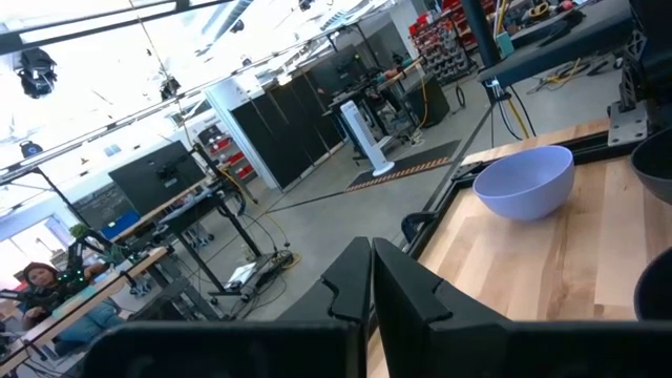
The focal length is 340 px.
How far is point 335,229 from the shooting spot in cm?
317.4

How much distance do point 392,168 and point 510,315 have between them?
135.49 inches

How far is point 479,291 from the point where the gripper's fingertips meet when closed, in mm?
422

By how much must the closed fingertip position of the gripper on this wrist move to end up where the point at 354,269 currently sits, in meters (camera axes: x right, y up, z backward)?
(-0.007, 0.001, 0.030)

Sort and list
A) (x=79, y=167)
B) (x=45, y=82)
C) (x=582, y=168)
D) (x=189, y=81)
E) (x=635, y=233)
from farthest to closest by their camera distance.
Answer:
(x=189, y=81)
(x=79, y=167)
(x=45, y=82)
(x=582, y=168)
(x=635, y=233)

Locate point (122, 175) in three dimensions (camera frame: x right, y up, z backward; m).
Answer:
(-1.775, 0.134, -2.762)

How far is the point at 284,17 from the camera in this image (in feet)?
16.999

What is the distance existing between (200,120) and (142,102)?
0.756 metres

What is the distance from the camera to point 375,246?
9.7 cm

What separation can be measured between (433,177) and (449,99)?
2.223 m

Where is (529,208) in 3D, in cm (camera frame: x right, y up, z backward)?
(27.9, -2.4, -49.5)

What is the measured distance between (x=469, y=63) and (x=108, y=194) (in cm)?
485.4

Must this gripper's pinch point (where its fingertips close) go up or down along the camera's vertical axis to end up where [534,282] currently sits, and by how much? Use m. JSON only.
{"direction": "down", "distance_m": 0.097}

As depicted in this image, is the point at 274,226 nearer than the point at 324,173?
Yes

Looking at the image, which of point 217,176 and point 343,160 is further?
point 343,160

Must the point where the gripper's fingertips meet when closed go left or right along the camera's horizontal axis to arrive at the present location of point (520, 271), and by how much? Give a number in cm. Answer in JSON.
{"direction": "right", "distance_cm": 23.6}

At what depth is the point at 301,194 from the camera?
4.767 m

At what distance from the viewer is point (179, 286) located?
2608 millimetres

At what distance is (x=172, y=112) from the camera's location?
4.764 m

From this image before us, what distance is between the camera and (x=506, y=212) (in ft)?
1.709

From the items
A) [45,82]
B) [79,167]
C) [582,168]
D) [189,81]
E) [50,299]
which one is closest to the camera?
[582,168]

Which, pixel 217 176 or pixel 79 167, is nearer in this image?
pixel 217 176

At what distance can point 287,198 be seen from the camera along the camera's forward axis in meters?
4.903

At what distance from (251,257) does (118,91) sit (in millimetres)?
2958

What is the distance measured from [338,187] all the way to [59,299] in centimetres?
283.8

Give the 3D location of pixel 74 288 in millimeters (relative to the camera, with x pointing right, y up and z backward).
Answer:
(-2125, -770, -2696)

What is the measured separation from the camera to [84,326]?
109.04 inches
